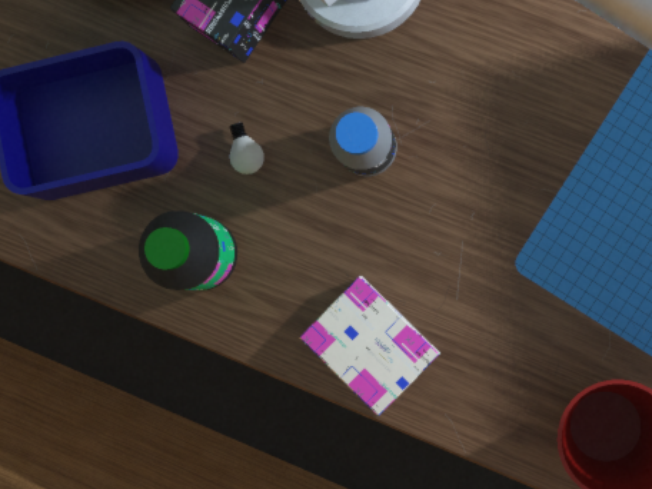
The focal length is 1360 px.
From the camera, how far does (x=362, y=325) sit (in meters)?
1.05

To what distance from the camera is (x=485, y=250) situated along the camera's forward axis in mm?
1074

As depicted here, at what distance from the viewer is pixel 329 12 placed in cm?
105.9

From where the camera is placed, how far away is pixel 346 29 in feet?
3.48

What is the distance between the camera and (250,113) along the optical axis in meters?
1.10

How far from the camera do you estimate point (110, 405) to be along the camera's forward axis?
1.77m

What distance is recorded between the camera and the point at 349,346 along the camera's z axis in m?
1.06

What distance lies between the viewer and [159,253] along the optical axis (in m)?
0.97
